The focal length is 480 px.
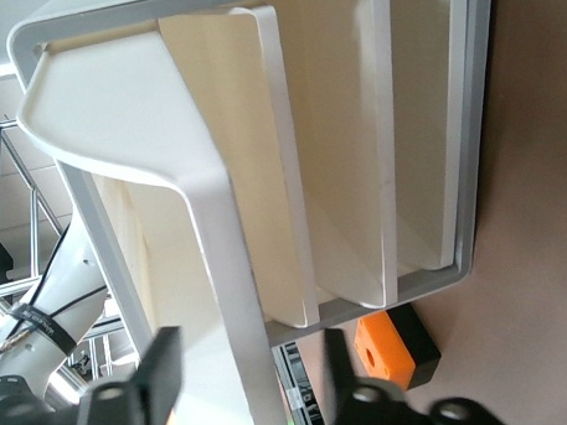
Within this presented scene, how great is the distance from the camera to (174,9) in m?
0.25

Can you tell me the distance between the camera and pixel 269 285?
1.325 ft

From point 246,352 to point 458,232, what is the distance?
0.936 ft

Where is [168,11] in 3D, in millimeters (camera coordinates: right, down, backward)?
(-61, -107, -249)

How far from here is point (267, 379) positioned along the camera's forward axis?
184mm

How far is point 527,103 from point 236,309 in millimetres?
251

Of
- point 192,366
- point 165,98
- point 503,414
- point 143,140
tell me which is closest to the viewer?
point 143,140

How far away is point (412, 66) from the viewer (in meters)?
0.34

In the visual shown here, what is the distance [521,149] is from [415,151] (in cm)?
8.6

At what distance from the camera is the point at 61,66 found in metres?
0.23

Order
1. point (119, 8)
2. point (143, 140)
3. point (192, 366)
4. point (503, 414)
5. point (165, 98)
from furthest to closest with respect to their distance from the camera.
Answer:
point (503, 414), point (192, 366), point (119, 8), point (165, 98), point (143, 140)

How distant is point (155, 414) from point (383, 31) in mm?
244

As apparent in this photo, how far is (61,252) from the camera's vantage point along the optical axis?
0.74 meters

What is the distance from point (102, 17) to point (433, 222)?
304 millimetres

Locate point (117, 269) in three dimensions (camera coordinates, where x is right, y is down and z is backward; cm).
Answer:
(-11.0, 3.8, -31.9)

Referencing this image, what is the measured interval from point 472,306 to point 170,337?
14.14 inches

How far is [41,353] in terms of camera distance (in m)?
0.66

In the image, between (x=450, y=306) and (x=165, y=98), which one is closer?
(x=165, y=98)

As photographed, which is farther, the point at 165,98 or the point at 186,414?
the point at 186,414

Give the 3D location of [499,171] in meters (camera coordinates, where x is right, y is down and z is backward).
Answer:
(0.160, -0.031, -0.355)

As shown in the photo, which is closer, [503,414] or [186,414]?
[186,414]

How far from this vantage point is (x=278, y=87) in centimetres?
28.6

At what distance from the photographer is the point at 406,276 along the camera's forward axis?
1.413 ft
